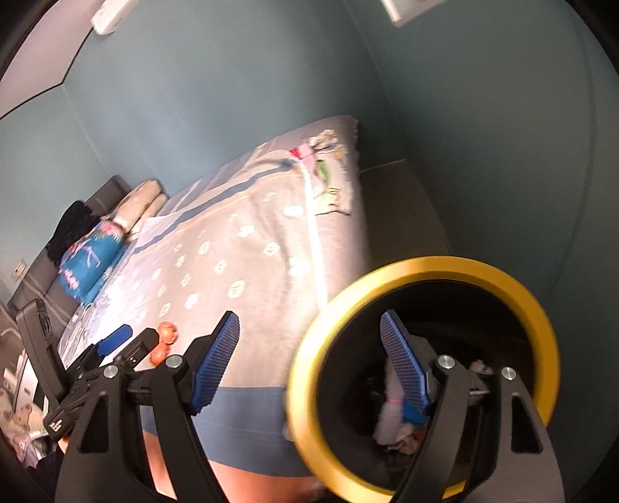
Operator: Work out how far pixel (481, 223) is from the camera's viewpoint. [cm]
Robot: Looks like 49.2 cm.
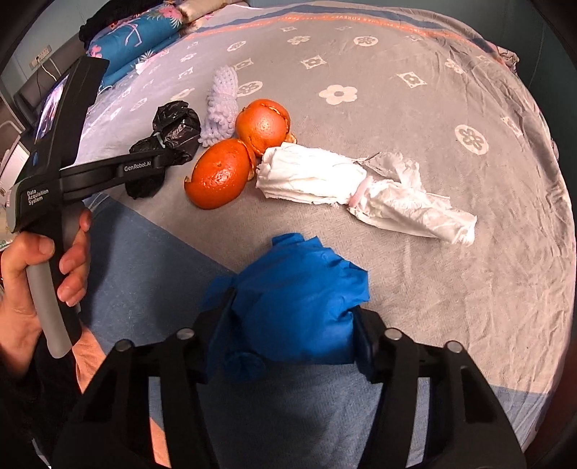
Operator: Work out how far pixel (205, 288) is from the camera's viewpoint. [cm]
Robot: Looks like 14.0 cm.
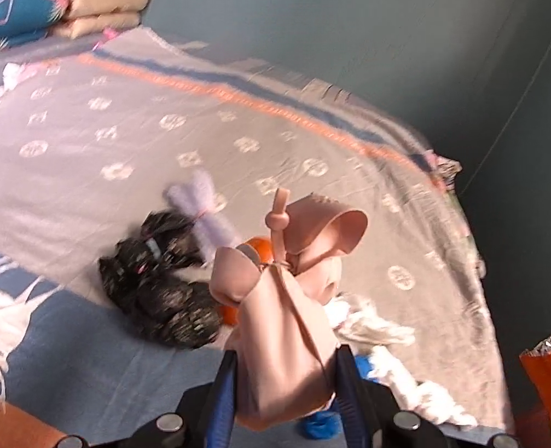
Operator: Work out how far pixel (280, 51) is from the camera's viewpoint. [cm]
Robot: Looks like 163.2 cm.
